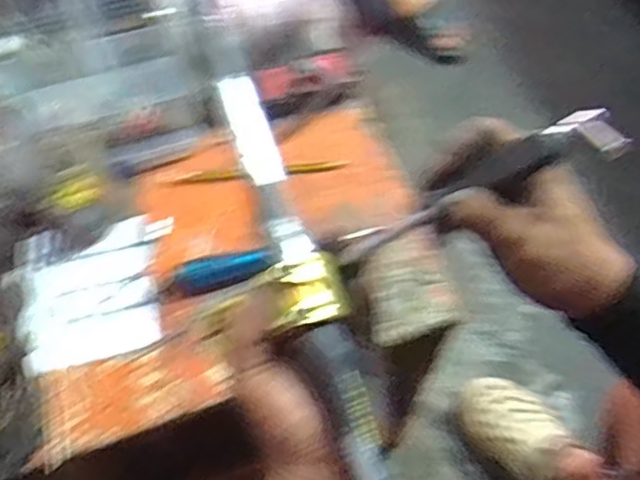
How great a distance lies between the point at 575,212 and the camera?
0.401 metres

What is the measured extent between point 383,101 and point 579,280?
3.080ft

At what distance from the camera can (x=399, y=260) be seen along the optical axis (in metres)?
0.632

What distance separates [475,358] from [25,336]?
72.7 cm

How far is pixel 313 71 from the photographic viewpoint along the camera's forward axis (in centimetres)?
70.6

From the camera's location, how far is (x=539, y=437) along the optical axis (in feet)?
3.025

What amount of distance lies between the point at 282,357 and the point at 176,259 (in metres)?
0.249

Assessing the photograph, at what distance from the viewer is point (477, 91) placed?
137.2 cm

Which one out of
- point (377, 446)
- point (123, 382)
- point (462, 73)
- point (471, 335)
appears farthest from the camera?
point (462, 73)

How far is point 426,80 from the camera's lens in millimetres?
1359

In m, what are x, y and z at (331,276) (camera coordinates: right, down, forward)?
(0.007, 0.024, 0.421)

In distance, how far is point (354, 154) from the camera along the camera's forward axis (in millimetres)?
681

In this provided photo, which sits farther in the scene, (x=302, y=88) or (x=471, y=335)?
(x=471, y=335)

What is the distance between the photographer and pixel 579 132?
374 millimetres

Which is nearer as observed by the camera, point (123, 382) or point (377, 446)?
point (377, 446)

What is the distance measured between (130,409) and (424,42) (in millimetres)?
1076

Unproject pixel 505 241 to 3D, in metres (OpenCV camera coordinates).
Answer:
(0.113, 0.001, 0.392)

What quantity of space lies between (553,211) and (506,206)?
30 mm

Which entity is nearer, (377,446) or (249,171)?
(377,446)

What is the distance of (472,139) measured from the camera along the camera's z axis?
0.403 meters

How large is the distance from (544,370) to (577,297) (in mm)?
689

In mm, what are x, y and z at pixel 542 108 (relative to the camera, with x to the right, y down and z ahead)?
(474, -280, 1377)

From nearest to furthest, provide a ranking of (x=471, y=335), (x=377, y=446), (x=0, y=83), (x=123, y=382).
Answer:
(x=377, y=446) < (x=123, y=382) < (x=0, y=83) < (x=471, y=335)
